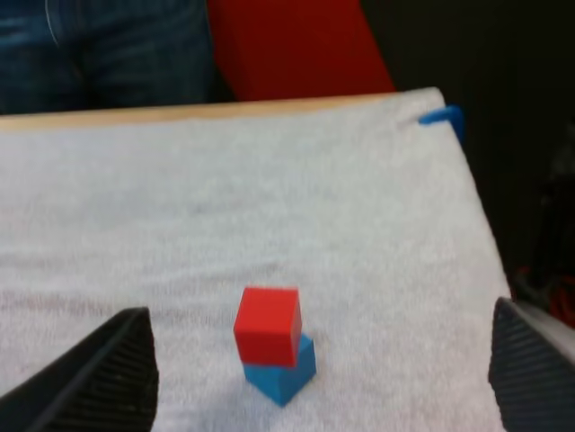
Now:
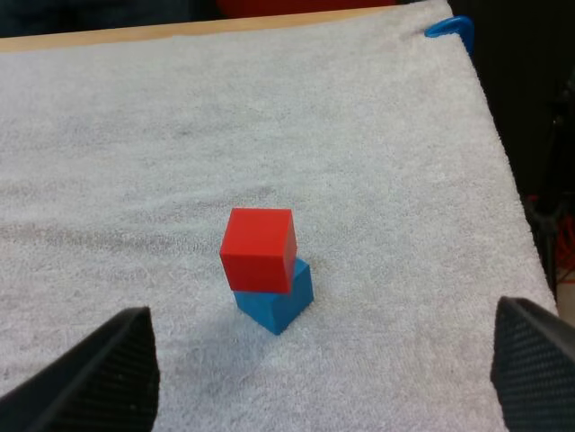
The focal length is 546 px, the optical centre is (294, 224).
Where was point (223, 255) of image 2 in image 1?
[236, 330]
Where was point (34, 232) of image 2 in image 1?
[58, 303]
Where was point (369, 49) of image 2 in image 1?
[369, 136]
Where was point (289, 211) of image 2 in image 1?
[296, 289]
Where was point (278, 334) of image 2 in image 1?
[283, 406]
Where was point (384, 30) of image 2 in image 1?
[382, 118]
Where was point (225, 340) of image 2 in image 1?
[233, 411]
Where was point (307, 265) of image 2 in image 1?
[311, 341]
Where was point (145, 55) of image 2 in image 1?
[163, 136]
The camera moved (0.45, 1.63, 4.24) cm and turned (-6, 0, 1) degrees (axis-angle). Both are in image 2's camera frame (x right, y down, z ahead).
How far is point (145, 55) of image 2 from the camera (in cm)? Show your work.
In image 1: (163, 136)
Lens distortion: small
With the camera's turn undone = (163, 136) rotated by (6, 0, -1) degrees = (158, 78)
Parallax in y = 78 − 55 = 23 px
Pixels from centre = 78 − 224 = -146 px
Depth = (focal length × move down − pixels from centre × move ahead) ÷ parallax = (546 × 1.63 − (-146) × 4.24) ÷ 23 = (889.98 − (-619.04)) ÷ 23 = 1509.02 ÷ 23 = 65.6 cm
